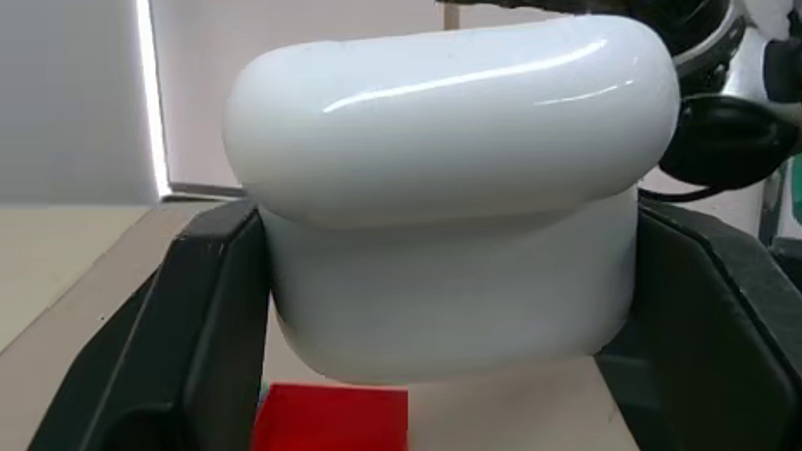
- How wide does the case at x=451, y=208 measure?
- about 4.7 centimetres
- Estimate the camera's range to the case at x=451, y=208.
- about 7.8 centimetres
